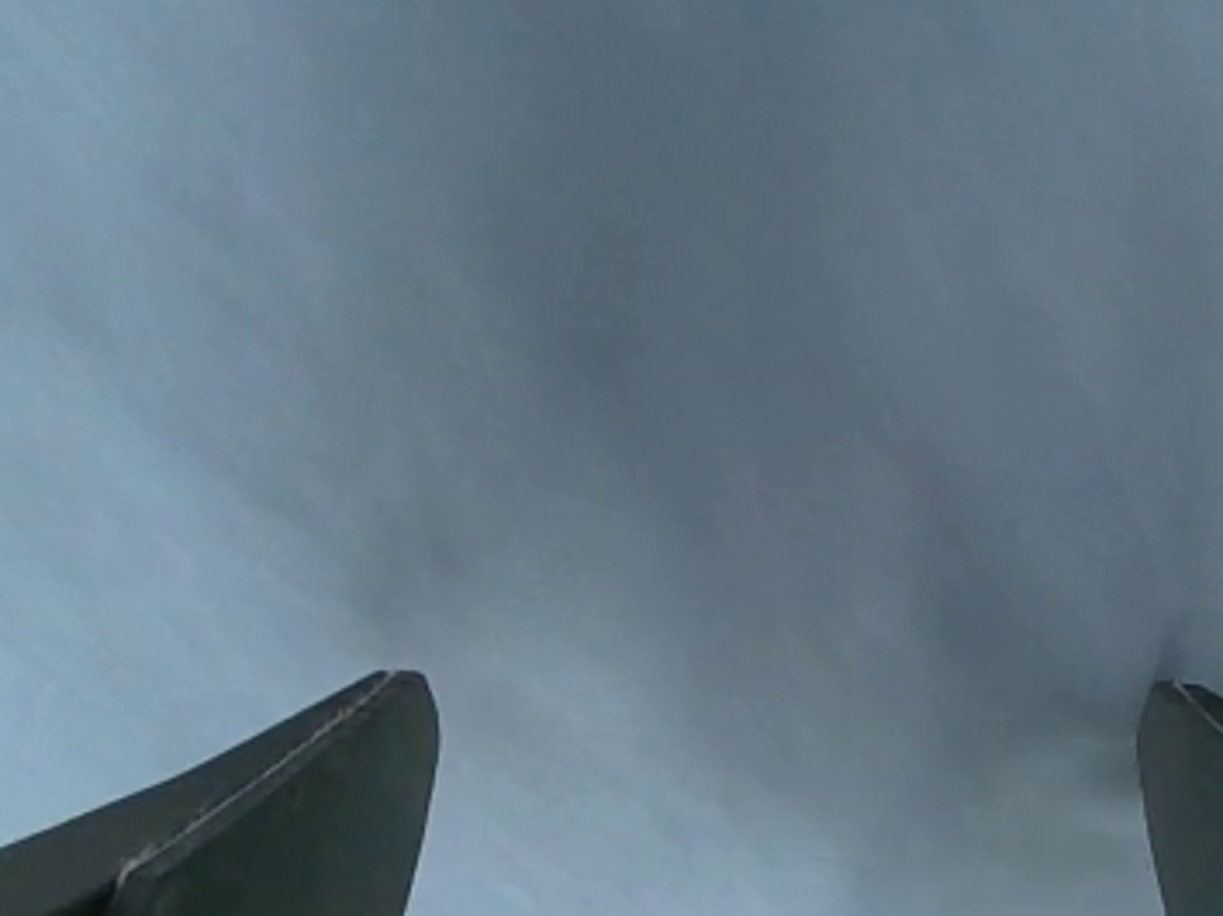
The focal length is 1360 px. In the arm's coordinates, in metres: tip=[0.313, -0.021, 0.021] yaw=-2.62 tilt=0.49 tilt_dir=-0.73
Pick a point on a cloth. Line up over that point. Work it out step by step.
Cloth: at (785, 257)
Where the gripper would land: (793, 674)
Error right in the picture ≈ 0.000 m
Error up in the picture ≈ 0.048 m
Picture right, in the arm's axes = (cos(yaw), sin(yaw)) = (cos(-2.62), sin(-2.62)) = (-0.867, -0.498)
Picture up, in the arm's axes = (-sin(yaw), cos(yaw)) = (0.498, -0.867)
Move = error right × picture right + error up × picture up = 0.000 × (-0.867, -0.498) + 0.048 × (0.498, -0.867) = (0.024, -0.042) m
Goal = tip + move = (0.313, -0.021) + (0.024, -0.042) = (0.337, -0.063) m
Length of the move = √(0.024² + (-0.042)²) = 0.048 m
Lined up before moving (within 0.02 m)? 0.048 ≥ 0.02, so no
